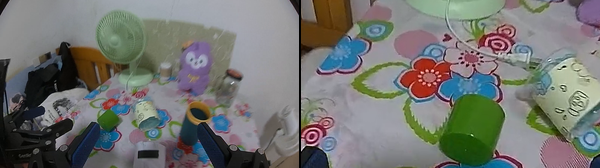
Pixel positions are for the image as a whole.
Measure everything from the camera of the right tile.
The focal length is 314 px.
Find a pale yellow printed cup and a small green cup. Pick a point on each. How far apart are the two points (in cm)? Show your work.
Pale yellow printed cup: at (570, 100), depth ~ 28.5 cm
Small green cup: at (472, 130), depth ~ 25.9 cm
Offset in the image plane ~ 9.8 cm
Depth offset = 28.5 - 25.9 = 2.6 cm
Straight-line distance = sqrt(offset in the image plane**2 + depth offset**2) = sqrt(9.8**2 + 2.6**2) = 10.1 cm
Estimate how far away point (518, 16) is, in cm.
50.0
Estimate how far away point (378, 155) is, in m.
0.283
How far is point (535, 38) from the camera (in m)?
0.457
